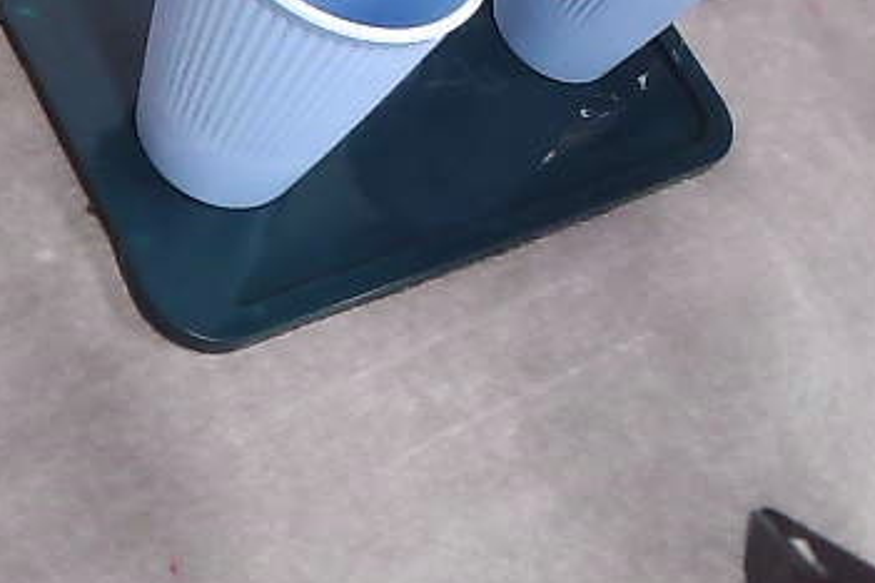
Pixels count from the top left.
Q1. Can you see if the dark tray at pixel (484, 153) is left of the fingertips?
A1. no

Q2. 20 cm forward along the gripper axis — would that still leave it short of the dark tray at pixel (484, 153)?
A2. yes

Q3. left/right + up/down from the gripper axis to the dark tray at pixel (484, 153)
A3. 4.2 cm to the right / 3.1 cm down

